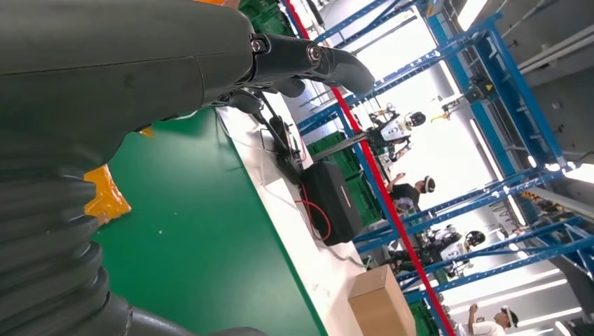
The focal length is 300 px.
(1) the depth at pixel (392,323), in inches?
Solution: 31.5 in.
